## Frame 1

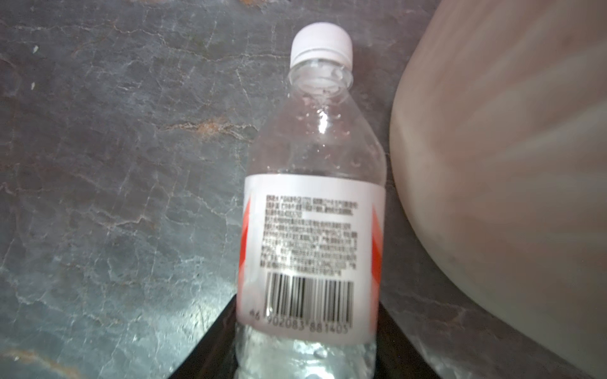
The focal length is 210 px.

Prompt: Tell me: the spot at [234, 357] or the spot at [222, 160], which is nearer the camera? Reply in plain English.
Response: I'd say the spot at [234, 357].

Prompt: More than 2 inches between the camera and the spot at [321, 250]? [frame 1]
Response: yes

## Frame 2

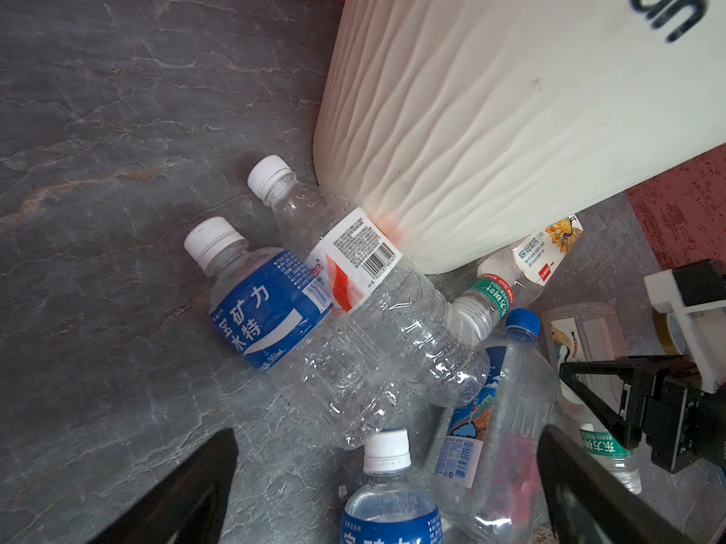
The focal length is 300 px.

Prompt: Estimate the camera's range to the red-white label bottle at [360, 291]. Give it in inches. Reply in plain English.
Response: The red-white label bottle at [360, 291] sits about 8.3 inches away.

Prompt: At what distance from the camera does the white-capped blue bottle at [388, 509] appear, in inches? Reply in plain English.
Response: About 7.0 inches from the camera.

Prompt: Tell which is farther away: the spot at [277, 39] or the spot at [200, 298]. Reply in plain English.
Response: Probably the spot at [277, 39].

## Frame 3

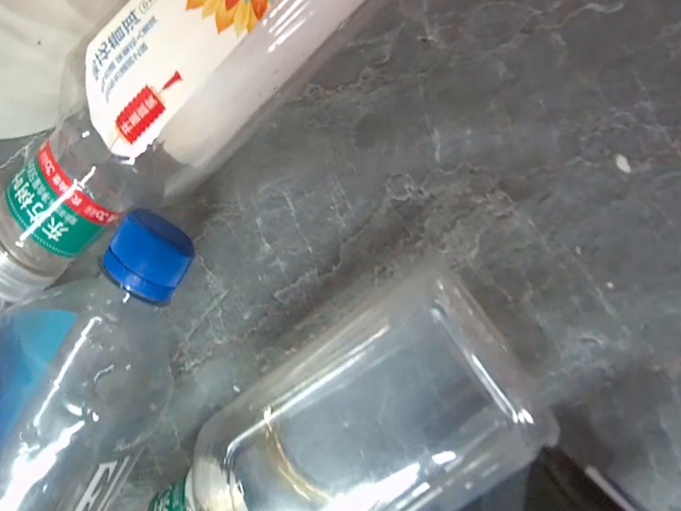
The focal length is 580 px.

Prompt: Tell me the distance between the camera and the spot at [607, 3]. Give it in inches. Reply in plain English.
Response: It's about 8.7 inches away.

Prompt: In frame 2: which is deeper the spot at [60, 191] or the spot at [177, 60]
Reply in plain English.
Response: I think the spot at [177, 60].

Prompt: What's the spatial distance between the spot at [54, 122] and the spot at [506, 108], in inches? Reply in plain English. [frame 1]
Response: Estimated: 10.1 inches.

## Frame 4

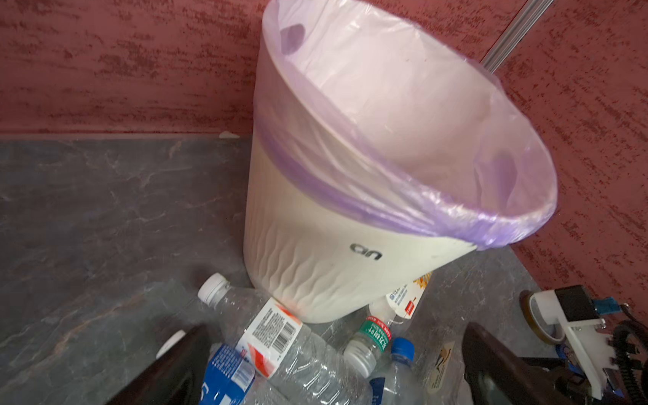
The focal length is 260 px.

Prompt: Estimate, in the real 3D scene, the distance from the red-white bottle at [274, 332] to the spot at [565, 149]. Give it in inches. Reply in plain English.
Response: Estimated: 27.4 inches.

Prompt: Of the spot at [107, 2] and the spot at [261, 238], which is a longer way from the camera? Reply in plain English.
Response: I'd go with the spot at [107, 2].

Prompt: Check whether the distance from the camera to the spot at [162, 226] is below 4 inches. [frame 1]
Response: no

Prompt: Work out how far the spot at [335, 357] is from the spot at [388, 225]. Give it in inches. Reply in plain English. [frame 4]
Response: It comes to 8.5 inches.

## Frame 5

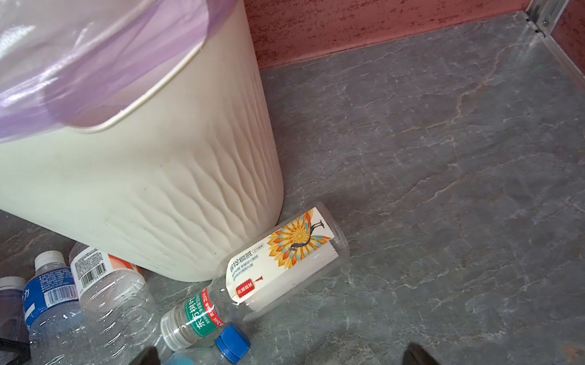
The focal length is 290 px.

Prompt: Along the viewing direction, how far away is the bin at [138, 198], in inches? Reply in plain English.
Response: 7.2 inches or so.

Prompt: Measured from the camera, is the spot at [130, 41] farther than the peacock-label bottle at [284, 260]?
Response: no

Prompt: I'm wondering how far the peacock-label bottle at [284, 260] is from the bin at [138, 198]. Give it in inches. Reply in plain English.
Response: Just about 5.7 inches.

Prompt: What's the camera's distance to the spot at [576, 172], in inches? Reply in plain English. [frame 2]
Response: That's 5.8 inches.

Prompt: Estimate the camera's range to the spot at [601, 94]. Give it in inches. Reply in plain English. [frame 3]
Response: Around 8.8 inches.

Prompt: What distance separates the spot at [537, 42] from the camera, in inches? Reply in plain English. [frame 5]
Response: 17.5 inches from the camera.

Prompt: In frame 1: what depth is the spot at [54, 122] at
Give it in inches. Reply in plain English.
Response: Close to 6.2 inches.

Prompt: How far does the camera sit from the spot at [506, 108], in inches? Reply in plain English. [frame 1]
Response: It's roughly 2.1 inches from the lens.

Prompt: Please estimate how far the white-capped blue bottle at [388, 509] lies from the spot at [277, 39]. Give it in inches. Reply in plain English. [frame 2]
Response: Close to 16.1 inches.

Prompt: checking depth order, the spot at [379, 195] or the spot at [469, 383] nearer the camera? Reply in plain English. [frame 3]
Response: The spot at [469, 383] is closer to the camera.

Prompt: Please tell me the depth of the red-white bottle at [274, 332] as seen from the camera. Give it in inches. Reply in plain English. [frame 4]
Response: It's about 11.4 inches away.

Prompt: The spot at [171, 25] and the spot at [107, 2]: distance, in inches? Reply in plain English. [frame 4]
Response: Best guess: 2.5 inches.

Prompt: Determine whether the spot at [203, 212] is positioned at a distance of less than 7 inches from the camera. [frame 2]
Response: no

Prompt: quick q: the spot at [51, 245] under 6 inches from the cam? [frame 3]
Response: no

